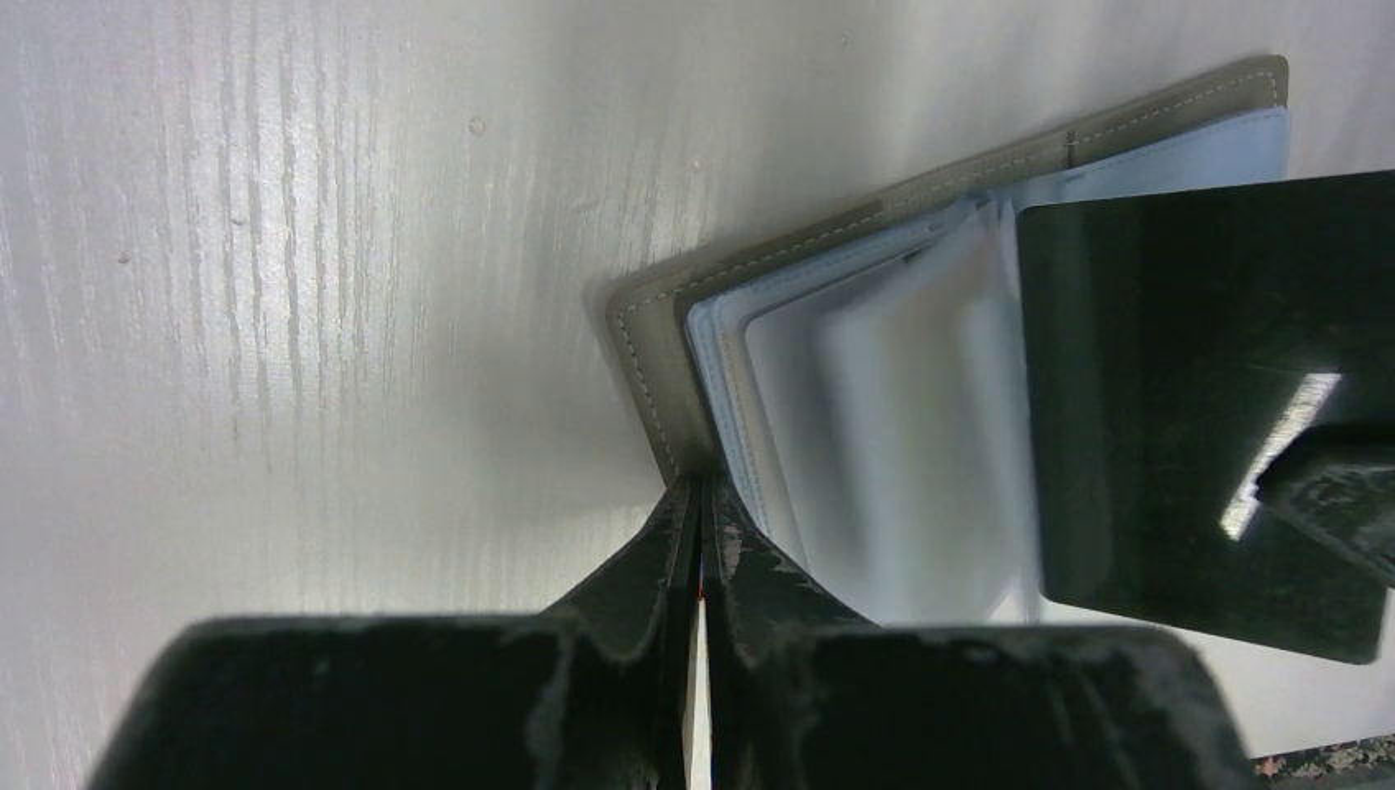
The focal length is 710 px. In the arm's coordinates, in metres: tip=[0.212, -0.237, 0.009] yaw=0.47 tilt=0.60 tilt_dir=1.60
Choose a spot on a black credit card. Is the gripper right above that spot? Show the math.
Black credit card: pixel (1185, 397)
Where the gripper would land: (695, 479)
Gap right in the picture ≈ 0.084 m
Gap up in the picture ≈ 0.024 m
Picture right, in the arm's axes = (cos(yaw), sin(yaw)) = (cos(0.47), sin(0.47)) = (0.892, 0.453)
Picture up, in the arm's axes = (-sin(yaw), cos(yaw)) = (-0.453, 0.892)
Move = gap right × picture right + gap up × picture up = 0.084 × (0.892, 0.453) + 0.024 × (-0.453, 0.892) = (0.064, 0.059) m
Goal = tip + move = (0.212, -0.237) + (0.064, 0.059) = (0.276, -0.178) m
Length of the move = √(0.064² + 0.059²) = 0.087 m
Lined up (within 0.02 m)? 0.087 ≥ 0.02, so no
